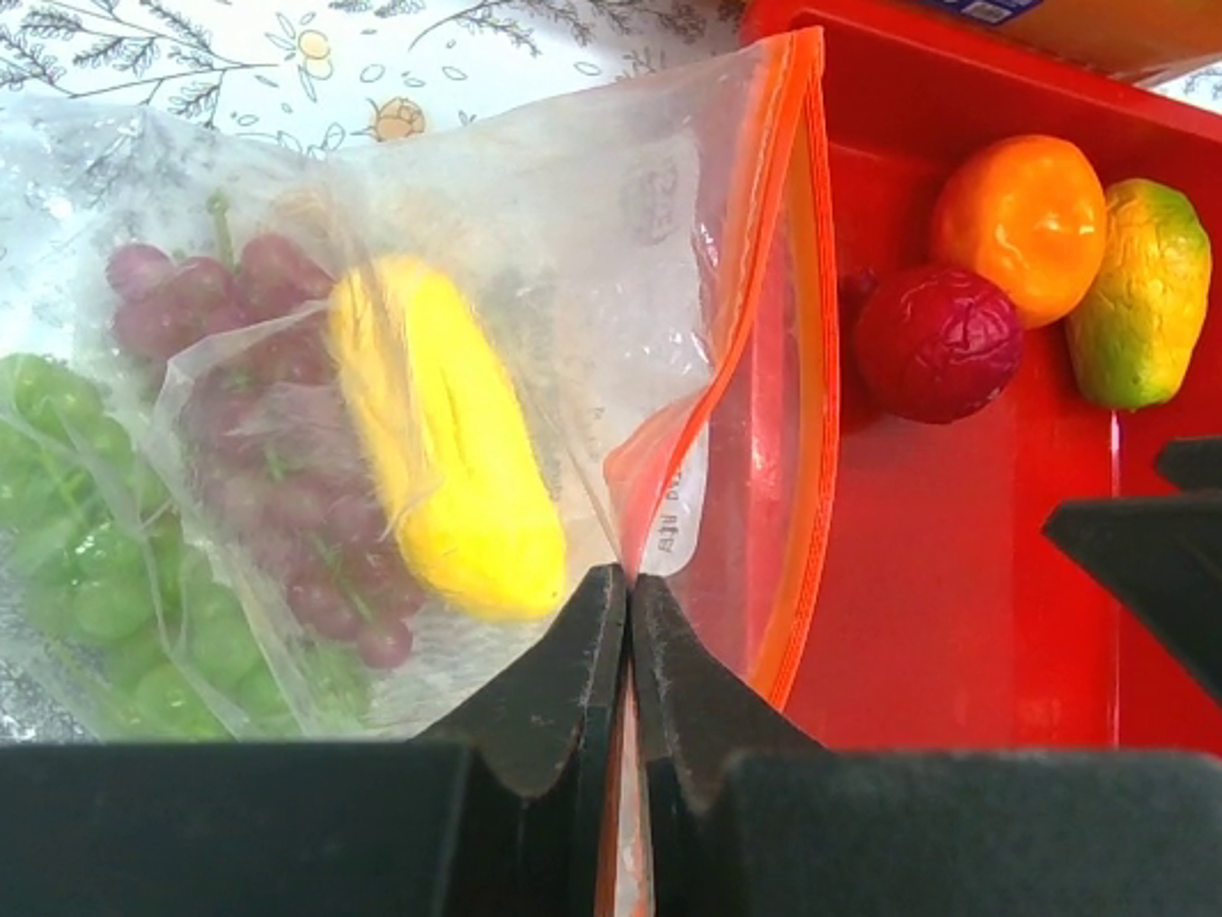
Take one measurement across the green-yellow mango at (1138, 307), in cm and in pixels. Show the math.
Physical size: about 10.4 cm
Edges: (1108, 406), (1175, 189)
Size in the image = sqrt((1175 - 1108)^2 + (406 - 189)^2) = 227 px
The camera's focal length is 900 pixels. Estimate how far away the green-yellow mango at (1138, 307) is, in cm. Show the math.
Distance from the camera = focal length * physical size / size in the image = 900 * 10.4 / 227 = 41.2 cm
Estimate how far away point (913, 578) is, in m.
0.417
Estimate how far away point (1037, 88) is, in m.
0.367
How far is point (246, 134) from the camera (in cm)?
30.8
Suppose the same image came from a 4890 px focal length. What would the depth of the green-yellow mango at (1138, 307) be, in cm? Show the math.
Distance from the camera = focal length * physical size / size in the image = 4890 * 10.4 / 227 = 224.0 cm
